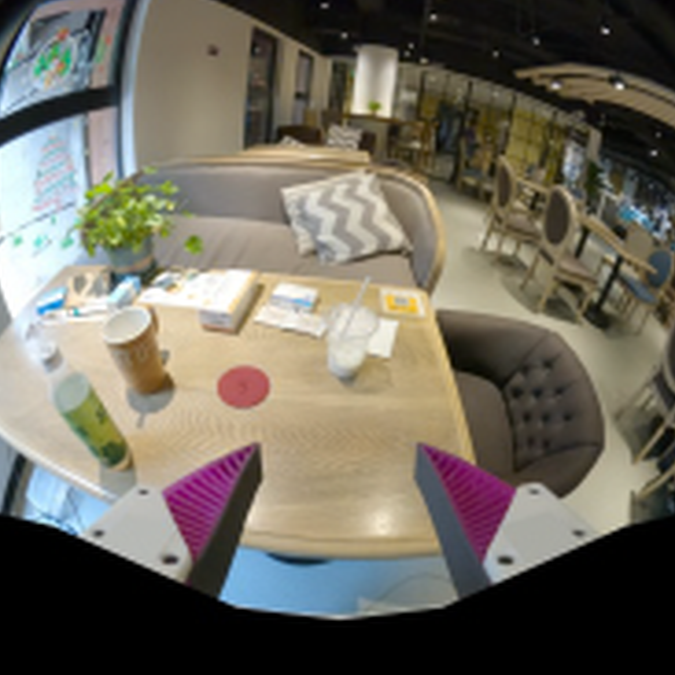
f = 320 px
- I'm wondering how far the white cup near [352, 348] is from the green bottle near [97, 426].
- 39.4 cm
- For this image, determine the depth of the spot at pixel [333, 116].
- 378.2 cm
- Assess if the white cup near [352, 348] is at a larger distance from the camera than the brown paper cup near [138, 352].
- Yes
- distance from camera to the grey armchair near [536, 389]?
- 77.9 cm
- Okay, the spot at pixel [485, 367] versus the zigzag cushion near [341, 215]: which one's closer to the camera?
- The spot at pixel [485, 367]
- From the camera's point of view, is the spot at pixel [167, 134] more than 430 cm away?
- No
